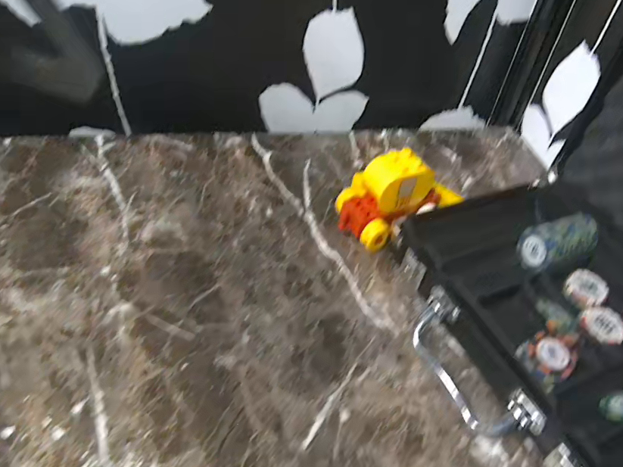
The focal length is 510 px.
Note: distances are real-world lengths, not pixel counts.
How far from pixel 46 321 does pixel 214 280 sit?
0.133 meters

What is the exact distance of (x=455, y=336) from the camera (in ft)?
1.378

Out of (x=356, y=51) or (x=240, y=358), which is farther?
(x=356, y=51)

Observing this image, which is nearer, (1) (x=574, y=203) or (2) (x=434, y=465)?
(2) (x=434, y=465)

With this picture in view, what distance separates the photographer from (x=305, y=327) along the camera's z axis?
41.9 cm

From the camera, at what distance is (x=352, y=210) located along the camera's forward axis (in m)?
0.494

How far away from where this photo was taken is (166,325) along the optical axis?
404 mm

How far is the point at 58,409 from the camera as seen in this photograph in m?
0.342

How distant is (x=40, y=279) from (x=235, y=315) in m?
0.159

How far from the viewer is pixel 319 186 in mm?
557

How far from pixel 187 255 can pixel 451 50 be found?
0.419 meters

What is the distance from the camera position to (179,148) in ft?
1.867

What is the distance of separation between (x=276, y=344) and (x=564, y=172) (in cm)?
35.9

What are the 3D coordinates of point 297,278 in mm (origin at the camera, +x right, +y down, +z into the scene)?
(-12, 41, 457)

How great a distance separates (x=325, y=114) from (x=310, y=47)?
0.266ft

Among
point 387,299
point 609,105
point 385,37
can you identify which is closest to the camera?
point 387,299

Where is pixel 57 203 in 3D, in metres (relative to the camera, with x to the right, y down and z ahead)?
(-0.232, -0.022, 0.487)

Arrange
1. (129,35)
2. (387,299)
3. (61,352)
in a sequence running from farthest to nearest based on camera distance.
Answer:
(129,35), (387,299), (61,352)

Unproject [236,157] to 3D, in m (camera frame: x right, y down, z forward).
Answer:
(-0.079, -0.071, 0.574)

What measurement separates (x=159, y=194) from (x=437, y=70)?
38.3 centimetres

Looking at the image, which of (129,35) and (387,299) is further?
(129,35)

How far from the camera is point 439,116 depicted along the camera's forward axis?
2.382 feet

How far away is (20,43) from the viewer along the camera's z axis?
224mm
